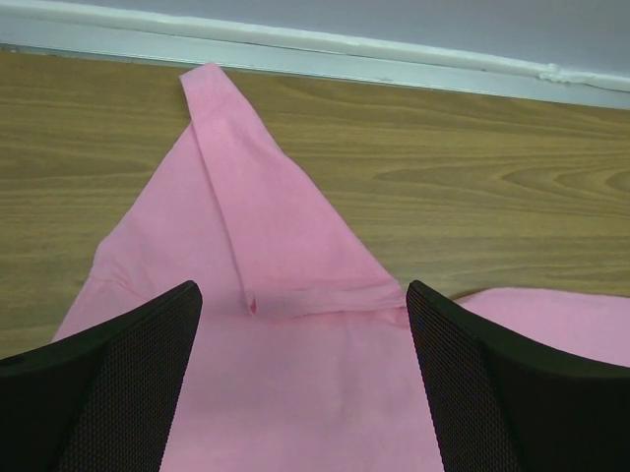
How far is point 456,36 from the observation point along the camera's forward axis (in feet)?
0.93

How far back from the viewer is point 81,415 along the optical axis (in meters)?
0.08

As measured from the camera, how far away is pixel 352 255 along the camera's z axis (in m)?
0.25

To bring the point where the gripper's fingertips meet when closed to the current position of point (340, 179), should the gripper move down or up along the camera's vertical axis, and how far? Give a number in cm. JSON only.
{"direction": "up", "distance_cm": 6.0}

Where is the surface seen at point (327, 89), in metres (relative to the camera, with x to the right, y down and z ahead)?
(0.007, -0.107, 0.272)

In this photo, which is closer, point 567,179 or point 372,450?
point 372,450

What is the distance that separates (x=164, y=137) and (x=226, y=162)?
43 mm

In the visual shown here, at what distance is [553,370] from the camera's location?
6.3 centimetres

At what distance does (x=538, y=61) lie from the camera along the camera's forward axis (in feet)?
1.01

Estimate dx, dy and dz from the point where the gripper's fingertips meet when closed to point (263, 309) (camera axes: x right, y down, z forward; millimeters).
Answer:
(-27, 24, 90)

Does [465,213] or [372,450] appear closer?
[372,450]

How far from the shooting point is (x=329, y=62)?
27.7 cm

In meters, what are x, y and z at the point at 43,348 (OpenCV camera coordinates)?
(-0.061, 0.024, 0.085)

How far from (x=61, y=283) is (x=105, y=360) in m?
0.17

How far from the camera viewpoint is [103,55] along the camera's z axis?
0.25m

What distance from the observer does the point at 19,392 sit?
6.0 centimetres

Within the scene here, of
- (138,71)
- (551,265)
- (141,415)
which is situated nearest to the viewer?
(141,415)

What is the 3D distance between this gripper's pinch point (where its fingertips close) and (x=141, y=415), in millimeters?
69

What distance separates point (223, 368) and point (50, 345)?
15.2cm

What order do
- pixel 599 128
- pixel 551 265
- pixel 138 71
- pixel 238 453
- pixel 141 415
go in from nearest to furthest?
pixel 141 415 < pixel 238 453 < pixel 138 71 < pixel 551 265 < pixel 599 128

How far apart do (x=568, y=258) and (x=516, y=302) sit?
5.7 cm

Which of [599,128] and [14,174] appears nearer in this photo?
[14,174]

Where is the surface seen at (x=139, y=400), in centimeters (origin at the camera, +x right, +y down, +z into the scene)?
(-4.6, 4.2, 9.9)

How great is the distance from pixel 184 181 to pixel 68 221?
0.235 feet

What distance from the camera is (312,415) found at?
233 mm

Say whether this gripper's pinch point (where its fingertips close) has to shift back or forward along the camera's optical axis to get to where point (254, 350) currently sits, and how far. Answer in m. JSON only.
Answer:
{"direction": "forward", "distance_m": 0.085}

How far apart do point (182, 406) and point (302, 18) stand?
26.5 cm
